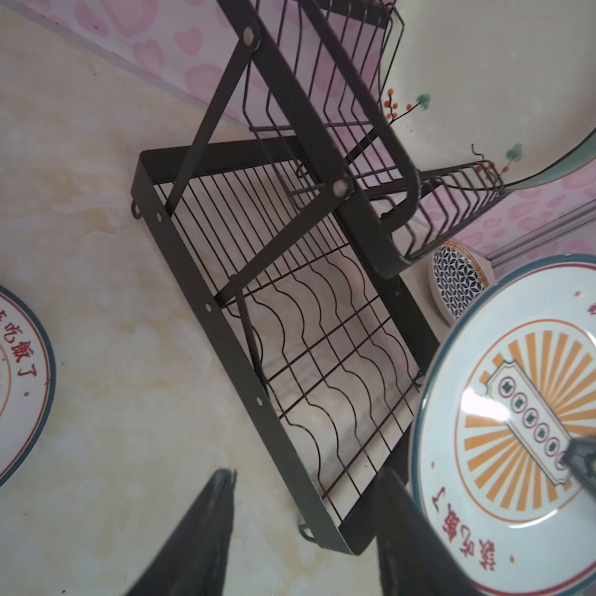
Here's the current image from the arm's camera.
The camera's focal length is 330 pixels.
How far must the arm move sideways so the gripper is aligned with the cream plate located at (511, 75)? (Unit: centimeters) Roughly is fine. 17 right
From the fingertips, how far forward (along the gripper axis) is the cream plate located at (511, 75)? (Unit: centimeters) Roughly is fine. 26
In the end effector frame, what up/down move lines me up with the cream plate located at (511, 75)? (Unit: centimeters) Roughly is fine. 12 up
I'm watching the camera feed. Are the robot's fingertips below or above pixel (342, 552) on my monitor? above
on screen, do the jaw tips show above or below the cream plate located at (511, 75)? below
